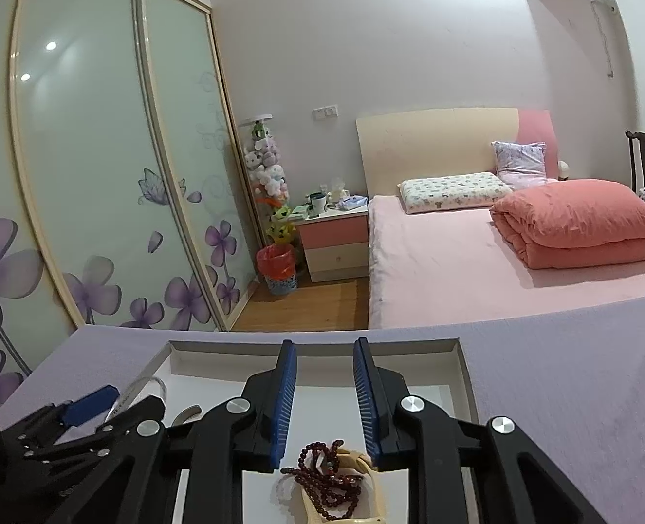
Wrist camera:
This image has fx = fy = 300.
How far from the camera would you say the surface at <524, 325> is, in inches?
10.8
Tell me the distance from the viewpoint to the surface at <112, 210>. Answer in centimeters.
100.4
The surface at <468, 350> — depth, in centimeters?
26.8
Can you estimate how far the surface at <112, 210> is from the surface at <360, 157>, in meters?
1.595
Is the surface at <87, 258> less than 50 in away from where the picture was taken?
yep
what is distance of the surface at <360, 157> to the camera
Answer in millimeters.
2010
